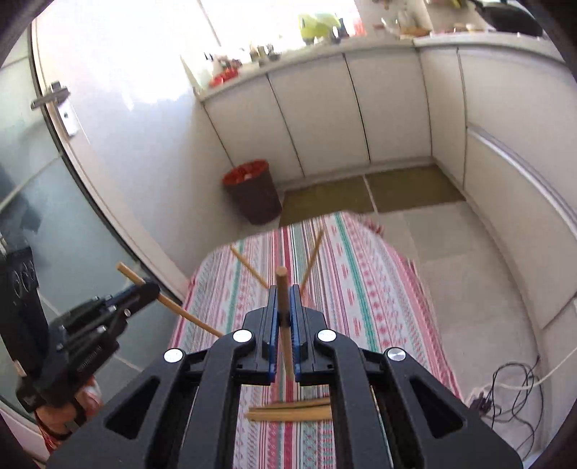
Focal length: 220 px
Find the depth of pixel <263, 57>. 1079 millimeters
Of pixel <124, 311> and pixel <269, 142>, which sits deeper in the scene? pixel <269, 142>
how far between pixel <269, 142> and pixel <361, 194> 589 millimeters
